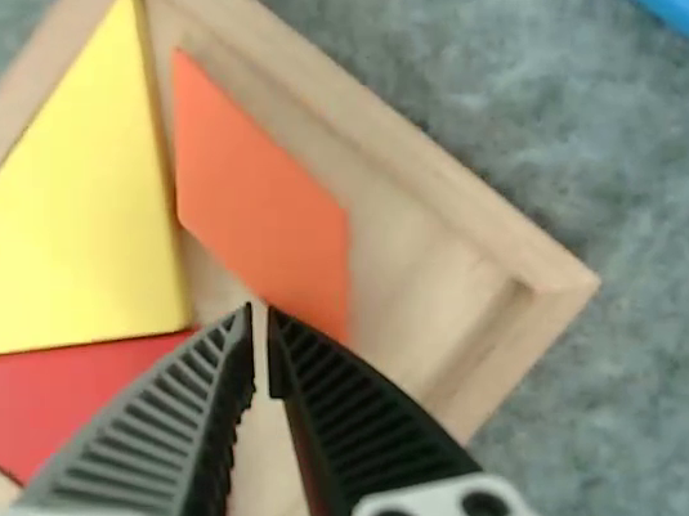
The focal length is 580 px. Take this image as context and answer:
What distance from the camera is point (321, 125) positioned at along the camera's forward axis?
11.3 centimetres

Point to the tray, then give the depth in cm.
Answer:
(473, 243), 11.6 cm

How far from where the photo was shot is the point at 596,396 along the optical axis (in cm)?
12.5

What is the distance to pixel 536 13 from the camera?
0.12 meters

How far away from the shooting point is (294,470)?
0.12 m

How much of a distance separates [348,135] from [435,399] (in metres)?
0.06

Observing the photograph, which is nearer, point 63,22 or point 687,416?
point 63,22

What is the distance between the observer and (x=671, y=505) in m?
0.13

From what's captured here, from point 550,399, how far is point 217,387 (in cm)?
7.0

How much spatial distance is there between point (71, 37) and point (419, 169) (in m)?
0.07

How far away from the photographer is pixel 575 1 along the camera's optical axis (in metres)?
0.12

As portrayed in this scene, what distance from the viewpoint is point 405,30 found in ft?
0.38

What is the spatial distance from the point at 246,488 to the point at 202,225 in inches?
2.24

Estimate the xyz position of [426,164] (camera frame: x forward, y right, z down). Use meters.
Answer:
(0.110, 0.015, -0.018)

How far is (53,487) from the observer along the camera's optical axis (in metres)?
0.08

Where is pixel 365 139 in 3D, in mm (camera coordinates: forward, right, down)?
(111, 4, -22)
